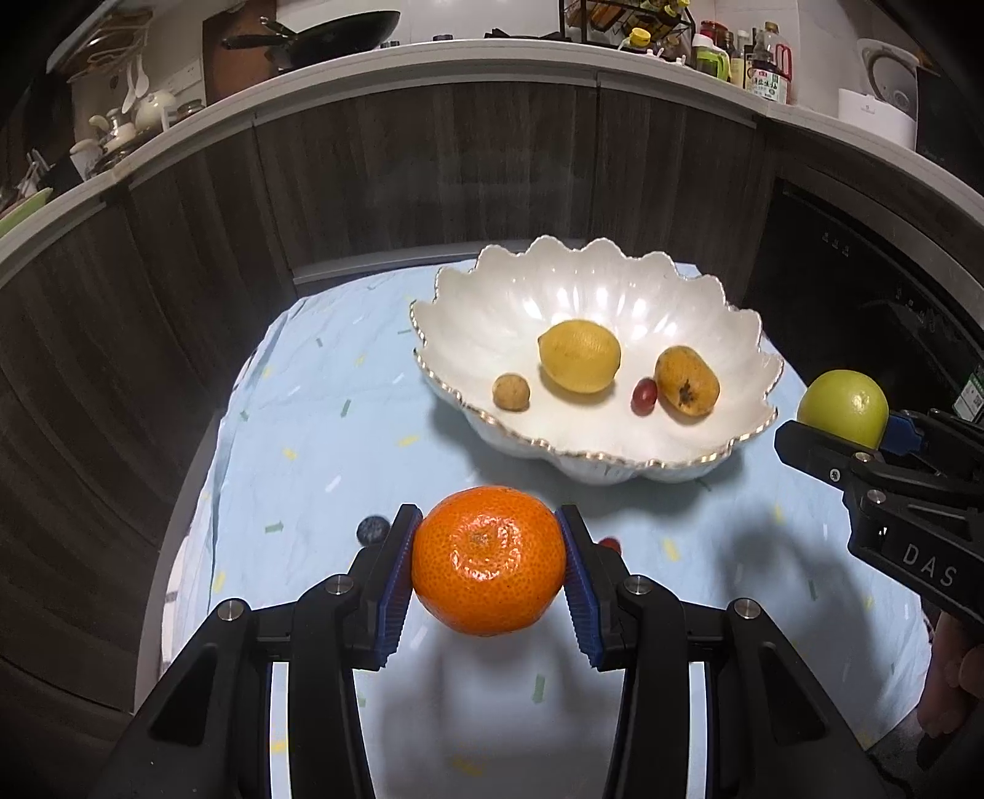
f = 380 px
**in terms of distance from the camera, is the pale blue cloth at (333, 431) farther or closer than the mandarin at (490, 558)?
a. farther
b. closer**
a

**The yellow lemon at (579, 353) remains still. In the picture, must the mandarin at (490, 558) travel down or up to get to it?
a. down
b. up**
b

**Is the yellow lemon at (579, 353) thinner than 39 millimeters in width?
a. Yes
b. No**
b

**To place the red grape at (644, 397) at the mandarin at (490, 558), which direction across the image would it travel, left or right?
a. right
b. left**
b

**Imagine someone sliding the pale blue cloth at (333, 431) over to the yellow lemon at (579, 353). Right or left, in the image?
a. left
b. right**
b

